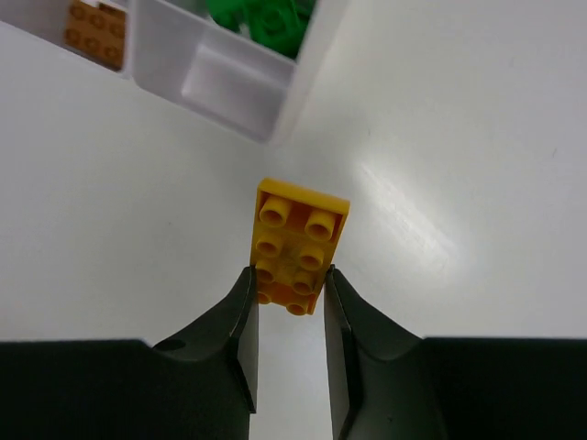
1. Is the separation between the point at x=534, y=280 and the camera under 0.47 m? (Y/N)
Y
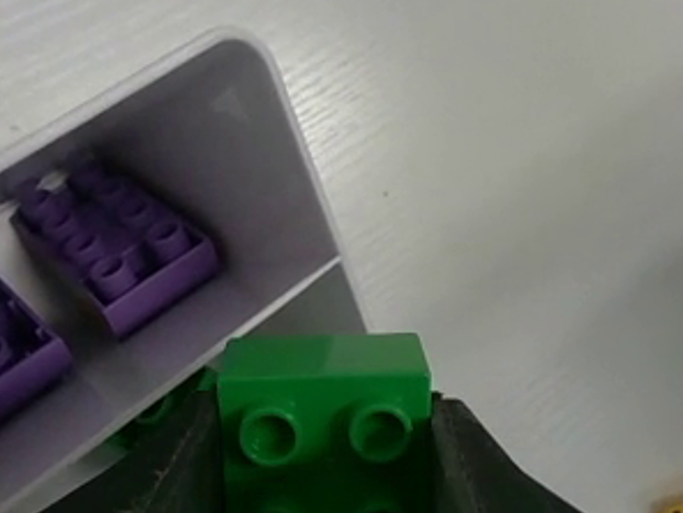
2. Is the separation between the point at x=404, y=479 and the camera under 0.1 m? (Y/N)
N
